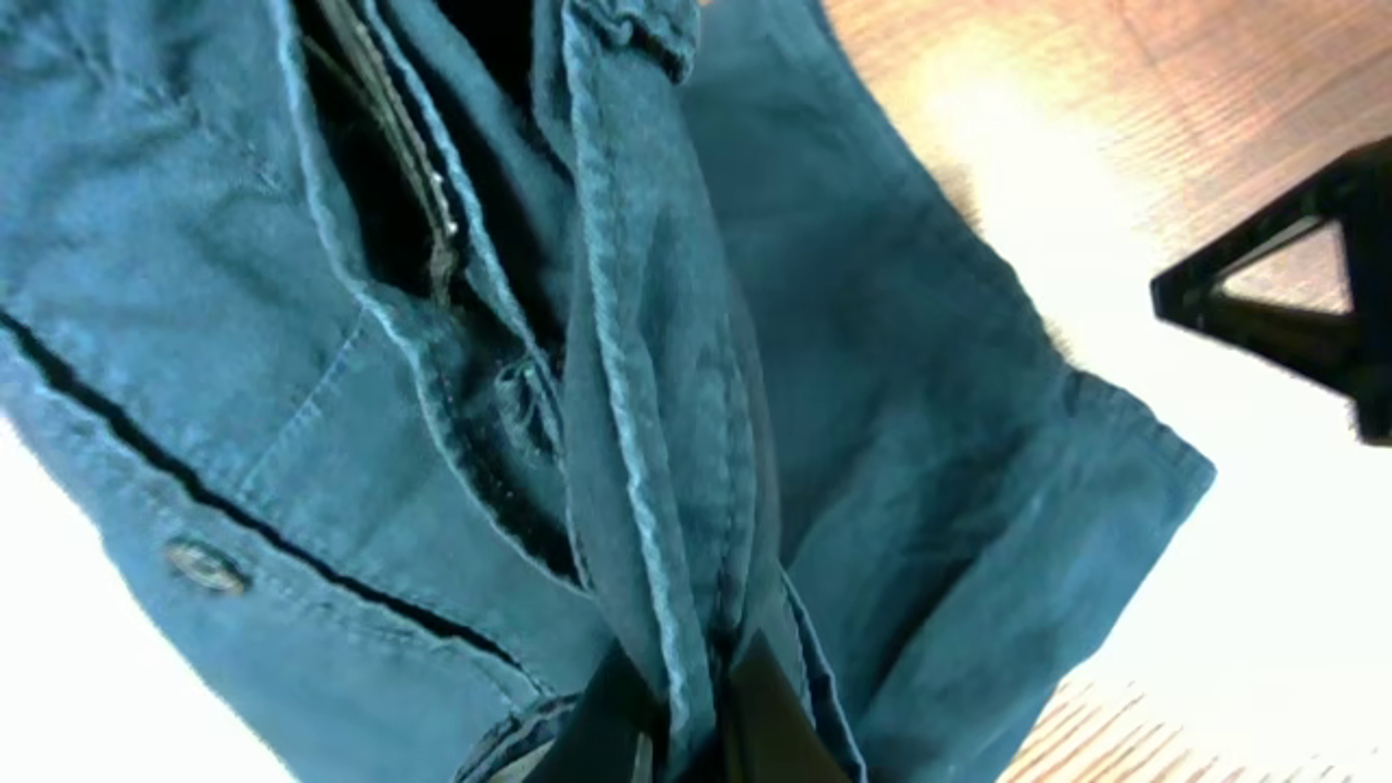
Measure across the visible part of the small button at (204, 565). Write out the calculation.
Actual span ≈ 2.7 cm
Opposite edges: (169, 544), (247, 591)
Span in the image = √((247 − 169)² + (591 − 544)²) = 91 px
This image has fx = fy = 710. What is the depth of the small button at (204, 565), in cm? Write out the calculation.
Depth = focal length × actual span ÷ span in the image = 710 × 2.7 ÷ 91 = 21.1 cm
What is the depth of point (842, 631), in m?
0.238
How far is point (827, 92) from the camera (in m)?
0.266
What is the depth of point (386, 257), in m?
0.224
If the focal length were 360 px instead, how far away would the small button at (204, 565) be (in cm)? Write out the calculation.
Depth = focal length × actual span ÷ span in the image = 360 × 2.7 ÷ 91 = 10.7 cm
